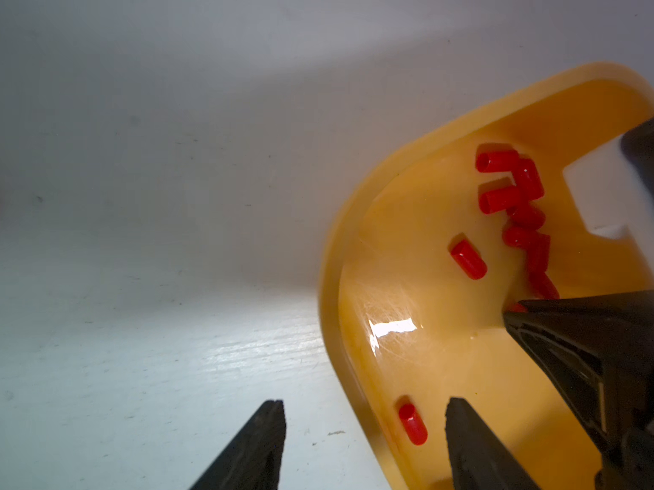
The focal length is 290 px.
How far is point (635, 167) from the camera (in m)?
0.085
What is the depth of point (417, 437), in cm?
17.5
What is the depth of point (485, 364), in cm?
19.1
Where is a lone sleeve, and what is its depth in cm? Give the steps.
Position in the image: (412, 423)
Endpoints: (402, 402), (423, 444)
Apparent span = sqrt((423 - 402)**2 + (444 - 402)**2) = 47 px
Physical span ~ 2.9 cm
Depth = focal length * physical span / apparent span = 290 * 2.9 / 47 = 17.9 cm
